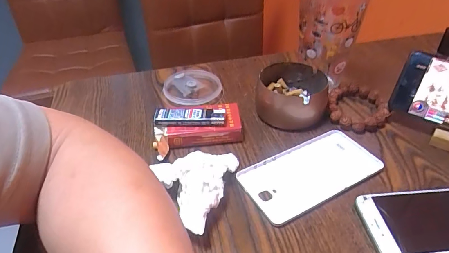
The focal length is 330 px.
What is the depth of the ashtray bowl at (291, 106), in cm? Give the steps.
Opposite edges: (254, 96), (328, 96)
Actual size ≈ 9.2 cm
Size in the image = 328 − 254 = 74 px
Depth = focal length × actual size / size in the image = 330 × 9.2 / 74 = 41.0 cm
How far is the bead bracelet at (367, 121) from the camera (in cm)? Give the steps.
Opposite edges: (329, 112), (390, 112)
Actual size ≈ 7.8 cm
Size in the image = 390 − 329 = 61 px
Depth = focal length × actual size / size in the image = 330 × 7.8 / 61 = 42.2 cm
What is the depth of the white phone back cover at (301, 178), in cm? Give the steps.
Opposite edges: (254, 202), (359, 144)
Actual size ≈ 12.5 cm
Size in the image = √((359 − 254)² + (202 − 144)²) = 120 px
Depth = focal length × actual size / size in the image = 330 × 12.5 / 120 = 34.4 cm
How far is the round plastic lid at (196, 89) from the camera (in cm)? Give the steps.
Opposite edges: (162, 87), (222, 87)
Actual size ≈ 8.4 cm
Size in the image = 222 − 162 = 60 px
Depth = focal length × actual size / size in the image = 330 × 8.4 / 60 = 46.2 cm
